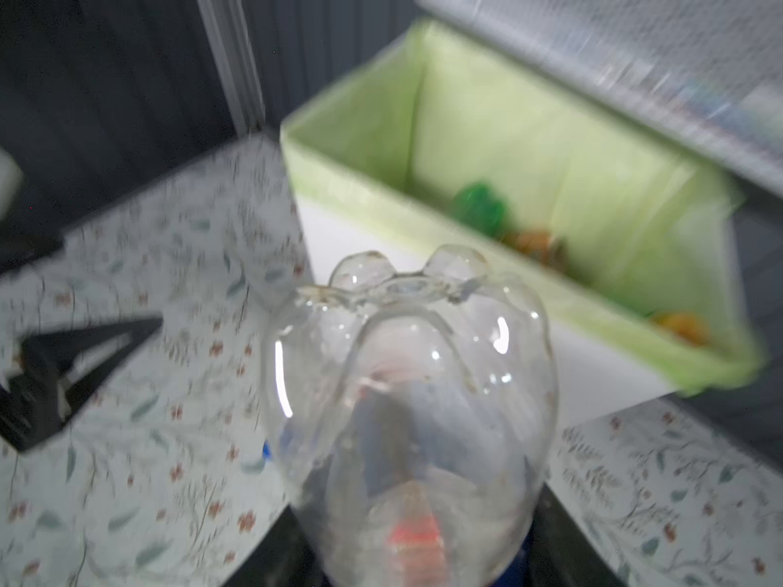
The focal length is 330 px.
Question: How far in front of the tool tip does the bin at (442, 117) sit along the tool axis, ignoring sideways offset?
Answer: 32.9 centimetres

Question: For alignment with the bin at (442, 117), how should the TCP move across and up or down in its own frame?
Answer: right 2.1 centimetres and up 8.1 centimetres

